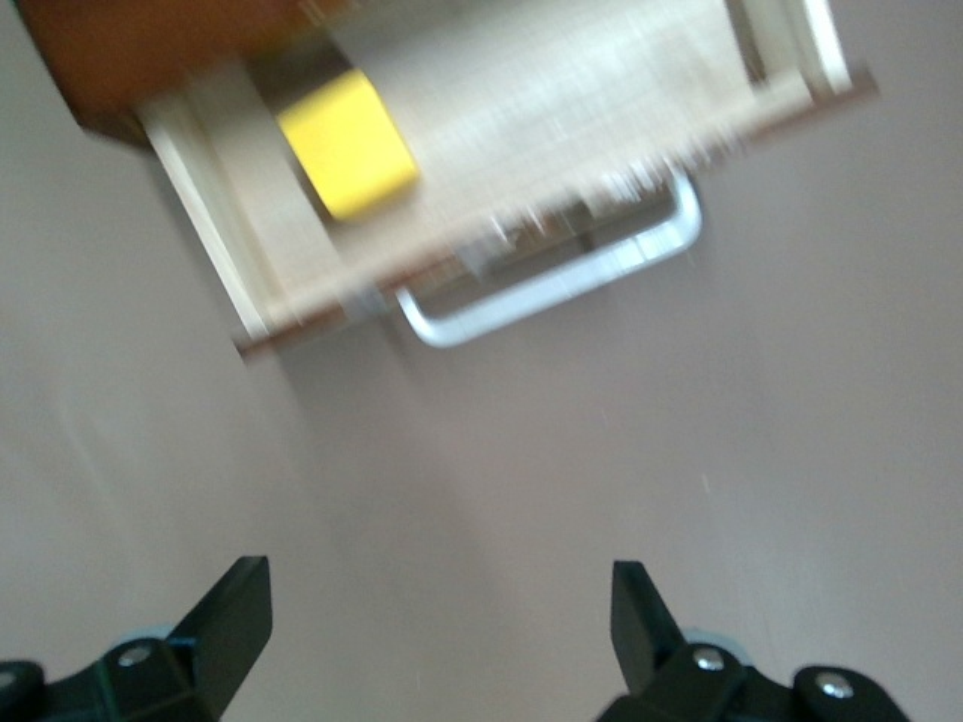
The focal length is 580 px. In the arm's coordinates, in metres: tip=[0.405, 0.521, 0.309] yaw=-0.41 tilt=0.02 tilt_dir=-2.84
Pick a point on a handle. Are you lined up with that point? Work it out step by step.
Handle: pixel (557, 286)
Going straight down, the gripper lands at: (475, 385)
Offset right in the image ~ 0.048 m
Offset up in the image ~ 0.080 m
Image right, in the arm's axes = (cos(yaw), sin(yaw)) = (cos(-0.41), sin(-0.41)) = (0.917, -0.399)
Image up, in the arm's axes = (-sin(yaw), cos(yaw)) = (0.399, 0.917)
Move = offset right * image right + offset up * image up = 0.048 * (0.917, -0.399) + 0.080 * (0.399, 0.917) = (0.076, 0.054) m
Target = tip + move = (0.405, 0.521) + (0.076, 0.054) = (0.481, 0.575) m
Length of the move = sqrt(0.076**2 + 0.054**2) = 0.093 m
Lined up (within 0.02 m)? 0.093 >= 0.02, so no
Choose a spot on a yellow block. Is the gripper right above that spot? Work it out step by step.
Yellow block: pixel (348, 143)
Going straight down, the gripper lands at: (475, 385)
Offset right in the image ~ -0.056 m
Offset up in the image ~ 0.151 m
Image right, in the arm's axes = (cos(yaw), sin(yaw)) = (cos(-0.41), sin(-0.41)) = (0.917, -0.399)
Image up, in the arm's axes = (-sin(yaw), cos(yaw)) = (0.399, 0.917)
Move = offset right * image right + offset up * image up = -0.056 * (0.917, -0.399) + 0.151 * (0.399, 0.917) = (0.009, 0.161) m
Target = tip + move = (0.405, 0.521) + (0.009, 0.161) = (0.414, 0.682) m
Length of the move = sqrt(0.009**2 + 0.161**2) = 0.161 m
Lined up (within 0.02 m)? 0.161 >= 0.02, so no
